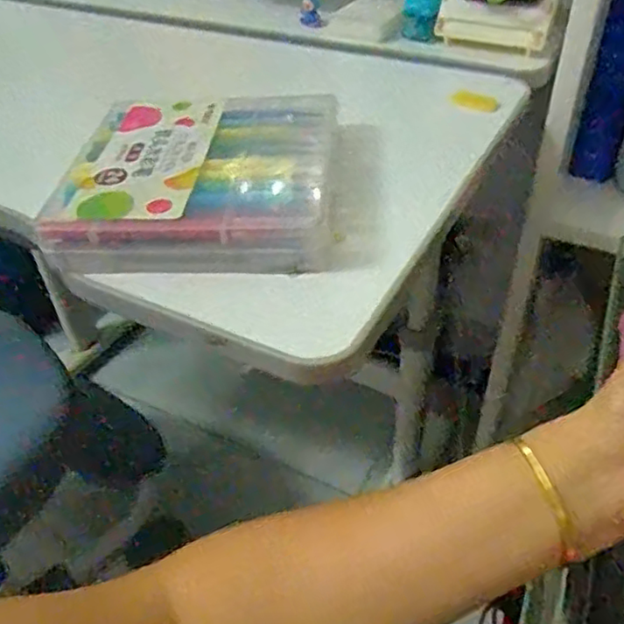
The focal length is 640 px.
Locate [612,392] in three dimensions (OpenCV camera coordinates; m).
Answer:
(0.134, 0.036, 0.287)

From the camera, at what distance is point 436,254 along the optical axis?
2.218 ft

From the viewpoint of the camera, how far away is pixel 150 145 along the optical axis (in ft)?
1.466

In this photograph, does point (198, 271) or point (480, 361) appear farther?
point (480, 361)

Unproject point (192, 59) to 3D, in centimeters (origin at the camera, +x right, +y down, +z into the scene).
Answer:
(-14.4, -30.6, 76.7)

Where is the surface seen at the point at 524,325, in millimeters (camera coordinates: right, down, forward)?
(242, 15, 732)

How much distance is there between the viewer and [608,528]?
0.284 meters

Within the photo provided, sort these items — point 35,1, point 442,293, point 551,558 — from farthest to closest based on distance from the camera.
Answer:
1. point 35,1
2. point 442,293
3. point 551,558

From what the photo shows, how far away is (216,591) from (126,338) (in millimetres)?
956

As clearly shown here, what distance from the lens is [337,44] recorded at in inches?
26.17

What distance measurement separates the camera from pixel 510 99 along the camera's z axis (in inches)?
21.49

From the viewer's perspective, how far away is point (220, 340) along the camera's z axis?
0.352 meters

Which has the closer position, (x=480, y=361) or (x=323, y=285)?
(x=323, y=285)

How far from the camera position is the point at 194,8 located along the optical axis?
2.626ft

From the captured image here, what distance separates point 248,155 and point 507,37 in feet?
1.068

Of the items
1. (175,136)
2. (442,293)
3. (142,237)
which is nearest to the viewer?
(142,237)

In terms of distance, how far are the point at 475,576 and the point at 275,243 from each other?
205 millimetres

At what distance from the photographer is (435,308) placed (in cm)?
72.5

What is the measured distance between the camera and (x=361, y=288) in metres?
0.396

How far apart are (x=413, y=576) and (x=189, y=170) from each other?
0.278m

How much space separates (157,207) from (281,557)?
215 millimetres

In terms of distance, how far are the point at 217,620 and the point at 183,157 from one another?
0.288 m

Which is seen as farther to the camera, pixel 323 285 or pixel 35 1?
pixel 35 1
